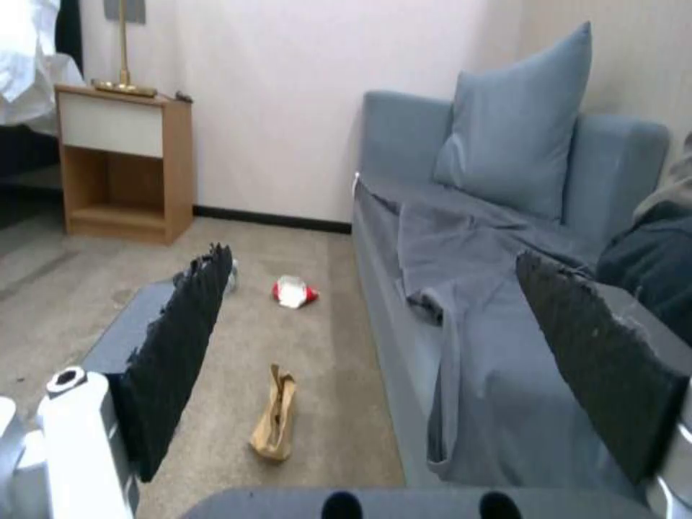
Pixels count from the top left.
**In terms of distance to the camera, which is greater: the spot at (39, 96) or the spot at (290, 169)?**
spot at (290, 169)

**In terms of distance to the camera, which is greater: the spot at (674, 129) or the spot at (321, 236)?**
spot at (321, 236)

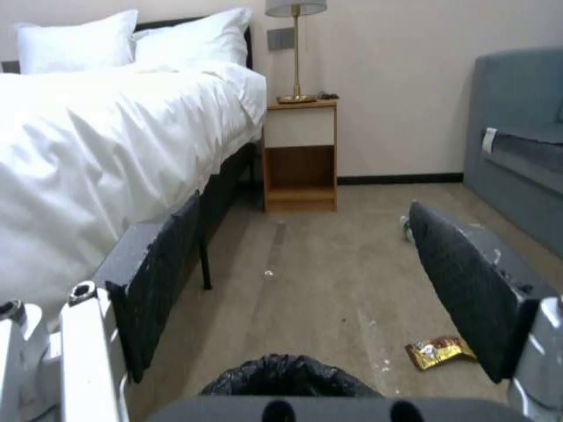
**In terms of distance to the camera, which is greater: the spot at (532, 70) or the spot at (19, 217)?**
spot at (532, 70)

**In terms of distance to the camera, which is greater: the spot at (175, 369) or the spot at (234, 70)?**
spot at (234, 70)

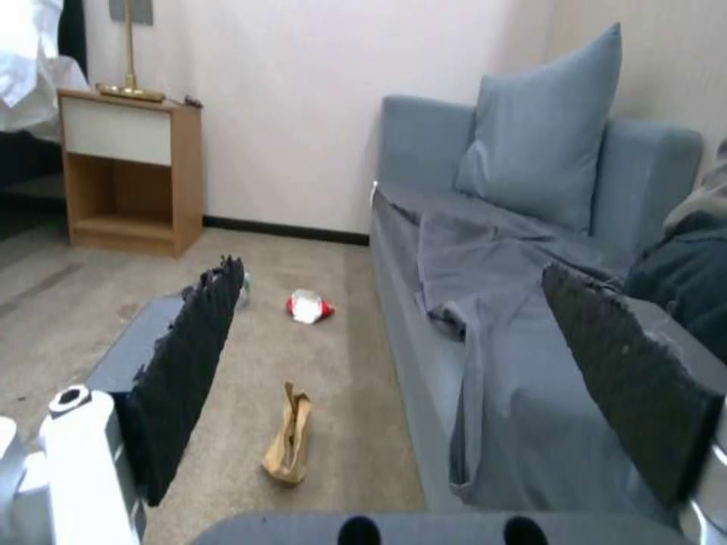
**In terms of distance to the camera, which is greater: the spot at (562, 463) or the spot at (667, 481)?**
spot at (562, 463)

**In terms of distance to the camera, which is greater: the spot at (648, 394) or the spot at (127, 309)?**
spot at (127, 309)

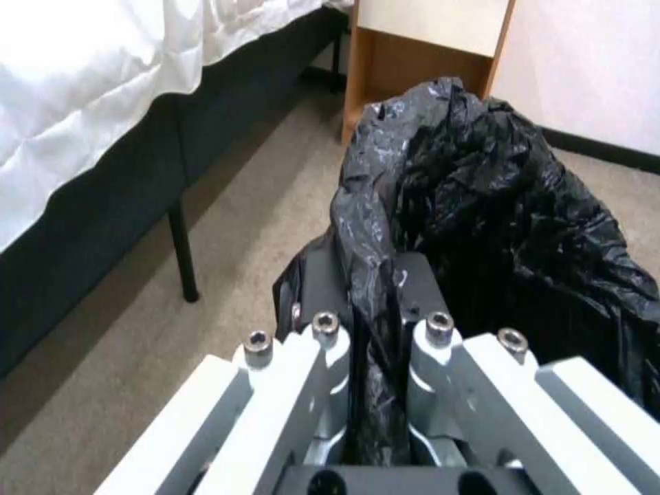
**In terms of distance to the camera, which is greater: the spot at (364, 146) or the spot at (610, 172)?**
spot at (610, 172)

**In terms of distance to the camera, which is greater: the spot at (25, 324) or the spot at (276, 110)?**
spot at (276, 110)

